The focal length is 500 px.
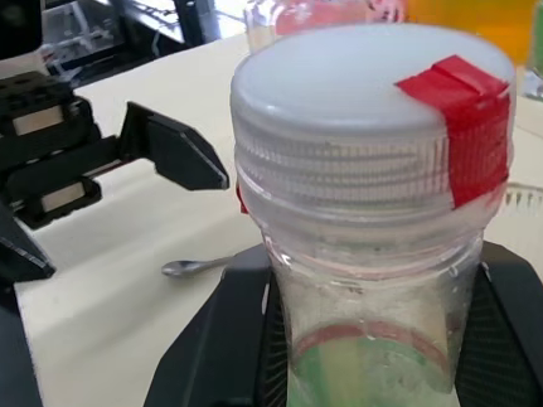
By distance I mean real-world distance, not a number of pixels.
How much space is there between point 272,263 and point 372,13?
57.2cm

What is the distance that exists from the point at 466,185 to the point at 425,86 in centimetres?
1.3

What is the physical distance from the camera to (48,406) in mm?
263

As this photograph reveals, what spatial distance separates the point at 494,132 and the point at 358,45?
0.084ft

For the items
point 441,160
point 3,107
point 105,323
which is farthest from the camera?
point 105,323

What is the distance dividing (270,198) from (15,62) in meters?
0.211

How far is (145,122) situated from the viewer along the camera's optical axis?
0.823 feet

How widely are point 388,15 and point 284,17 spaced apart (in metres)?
0.219

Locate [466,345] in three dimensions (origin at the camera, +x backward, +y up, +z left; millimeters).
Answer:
(-76, -23, -31)

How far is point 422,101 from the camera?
0.189 ft

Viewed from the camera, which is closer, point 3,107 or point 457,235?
point 457,235

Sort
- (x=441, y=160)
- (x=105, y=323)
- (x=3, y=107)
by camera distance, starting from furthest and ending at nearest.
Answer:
(x=105, y=323)
(x=3, y=107)
(x=441, y=160)

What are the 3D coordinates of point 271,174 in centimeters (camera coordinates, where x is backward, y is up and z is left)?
(-6.3, 0.4, 0.0)

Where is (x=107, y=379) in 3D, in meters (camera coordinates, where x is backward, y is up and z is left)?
(-0.269, -0.094, 0.087)

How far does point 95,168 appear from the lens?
0.258 meters

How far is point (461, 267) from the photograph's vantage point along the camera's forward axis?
0.068 meters

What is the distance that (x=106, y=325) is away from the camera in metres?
0.300

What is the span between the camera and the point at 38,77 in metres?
0.237

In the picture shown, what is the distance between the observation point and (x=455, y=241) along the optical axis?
0.207 feet

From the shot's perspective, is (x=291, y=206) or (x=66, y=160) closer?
(x=291, y=206)

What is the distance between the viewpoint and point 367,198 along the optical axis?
0.191 ft

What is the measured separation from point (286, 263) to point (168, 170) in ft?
0.651

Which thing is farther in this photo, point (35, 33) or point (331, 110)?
point (35, 33)
